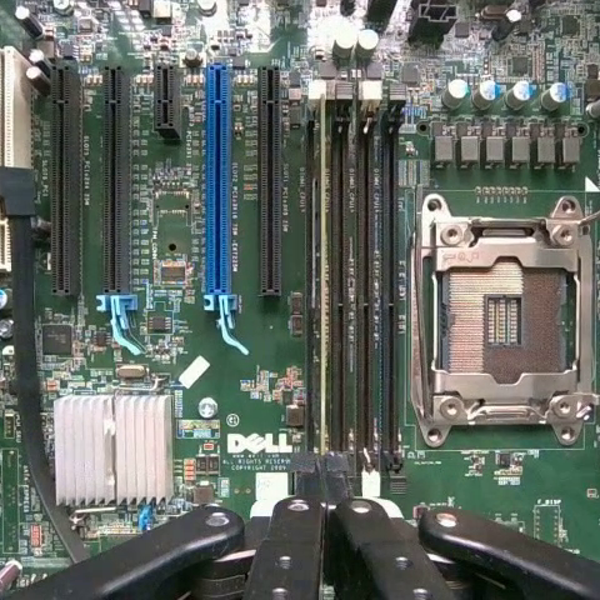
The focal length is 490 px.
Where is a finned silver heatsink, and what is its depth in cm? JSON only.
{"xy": [113, 440], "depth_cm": 19.3}
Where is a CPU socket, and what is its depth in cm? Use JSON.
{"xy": [501, 286], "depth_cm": 20.0}
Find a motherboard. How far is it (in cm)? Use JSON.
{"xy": [315, 238], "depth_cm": 19.9}
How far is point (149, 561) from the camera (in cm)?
8.5
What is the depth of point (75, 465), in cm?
19.0
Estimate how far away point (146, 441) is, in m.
0.191
